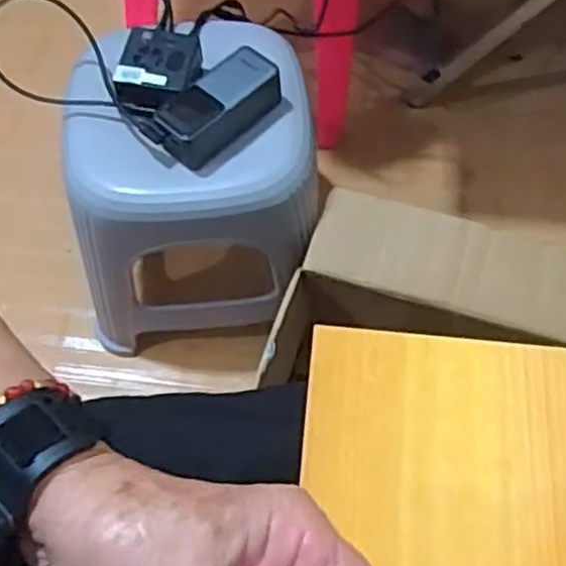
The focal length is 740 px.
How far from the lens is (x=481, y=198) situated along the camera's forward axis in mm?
1092

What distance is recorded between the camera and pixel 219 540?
0.859 feet

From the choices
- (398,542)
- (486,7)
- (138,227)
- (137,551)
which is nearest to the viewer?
(137,551)

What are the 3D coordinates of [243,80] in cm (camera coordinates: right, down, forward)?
(-3.9, -20.4, 72.9)

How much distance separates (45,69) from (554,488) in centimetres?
100.4

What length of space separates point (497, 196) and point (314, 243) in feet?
1.382

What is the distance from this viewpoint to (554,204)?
1077 mm

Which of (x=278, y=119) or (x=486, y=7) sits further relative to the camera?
(x=486, y=7)

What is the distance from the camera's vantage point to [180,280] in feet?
3.403

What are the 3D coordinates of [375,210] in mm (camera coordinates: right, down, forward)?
(101, -80, 792)

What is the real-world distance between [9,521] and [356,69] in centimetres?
100.8

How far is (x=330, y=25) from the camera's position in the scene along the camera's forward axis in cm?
91.2

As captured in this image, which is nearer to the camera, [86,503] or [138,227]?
[86,503]

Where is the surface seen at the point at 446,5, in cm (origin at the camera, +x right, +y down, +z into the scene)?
(24.9, -42.3, 109.2)

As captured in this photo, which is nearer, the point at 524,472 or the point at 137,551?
the point at 137,551

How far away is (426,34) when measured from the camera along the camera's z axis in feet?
3.757

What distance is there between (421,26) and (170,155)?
22.86 inches

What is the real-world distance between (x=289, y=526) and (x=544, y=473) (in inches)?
7.29

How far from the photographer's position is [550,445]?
40.6 cm

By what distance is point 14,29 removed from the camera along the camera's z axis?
1128 mm

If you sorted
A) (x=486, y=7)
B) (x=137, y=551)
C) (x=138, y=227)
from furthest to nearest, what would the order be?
(x=486, y=7)
(x=138, y=227)
(x=137, y=551)

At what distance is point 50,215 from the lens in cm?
107.1

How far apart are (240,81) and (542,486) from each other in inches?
19.29
